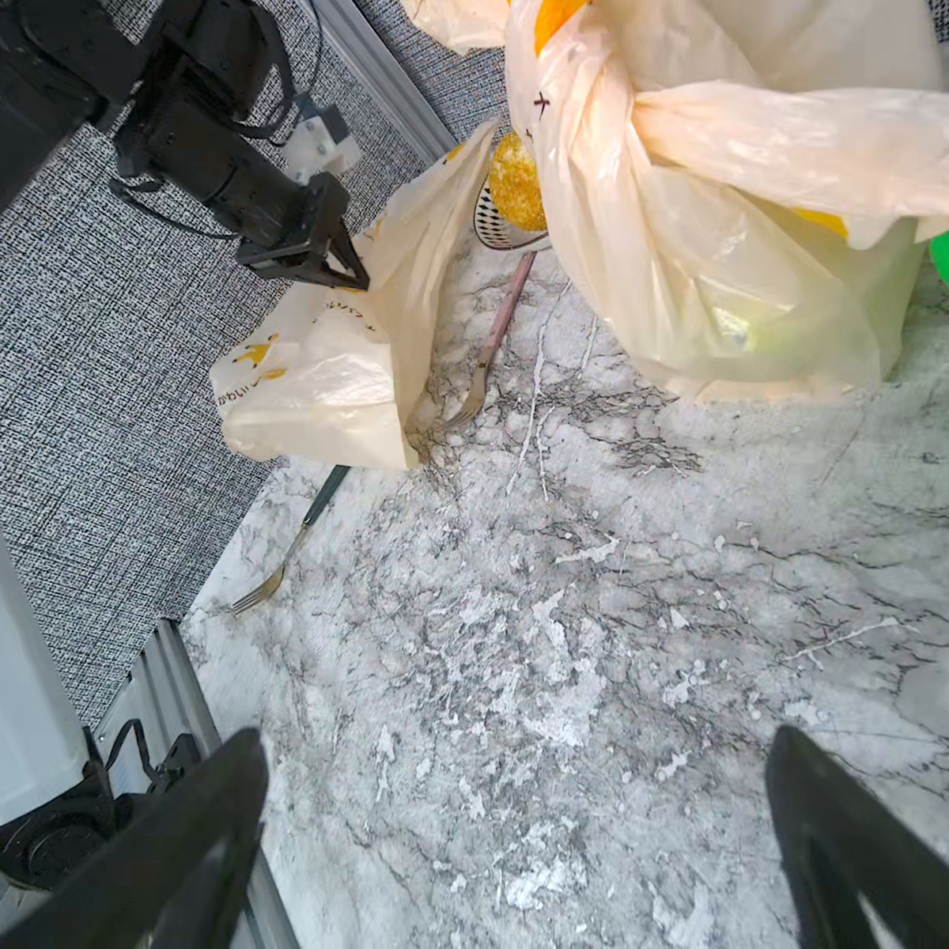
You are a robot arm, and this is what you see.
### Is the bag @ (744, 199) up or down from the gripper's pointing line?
It's up.

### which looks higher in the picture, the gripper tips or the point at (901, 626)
The point at (901, 626) is higher in the picture.

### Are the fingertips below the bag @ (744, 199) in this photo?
Yes.

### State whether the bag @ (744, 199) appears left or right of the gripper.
My answer: right.

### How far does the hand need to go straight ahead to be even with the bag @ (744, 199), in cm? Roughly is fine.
Something like 16 cm.

